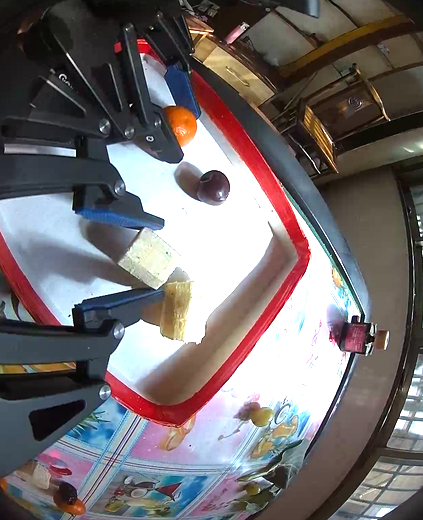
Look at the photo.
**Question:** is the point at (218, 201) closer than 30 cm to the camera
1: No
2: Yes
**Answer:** 2: Yes

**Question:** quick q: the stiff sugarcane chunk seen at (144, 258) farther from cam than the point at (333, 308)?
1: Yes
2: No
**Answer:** 2: No

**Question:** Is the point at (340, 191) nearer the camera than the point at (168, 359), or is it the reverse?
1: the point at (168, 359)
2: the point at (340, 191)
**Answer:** 1: the point at (168, 359)

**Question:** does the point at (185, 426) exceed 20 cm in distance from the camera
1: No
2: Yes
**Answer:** 1: No

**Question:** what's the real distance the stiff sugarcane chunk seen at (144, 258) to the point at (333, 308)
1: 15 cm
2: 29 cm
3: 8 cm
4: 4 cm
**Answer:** 2: 29 cm

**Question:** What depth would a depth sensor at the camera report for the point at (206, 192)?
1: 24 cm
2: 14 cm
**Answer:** 2: 14 cm

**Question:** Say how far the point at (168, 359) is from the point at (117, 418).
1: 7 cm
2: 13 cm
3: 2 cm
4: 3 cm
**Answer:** 1: 7 cm

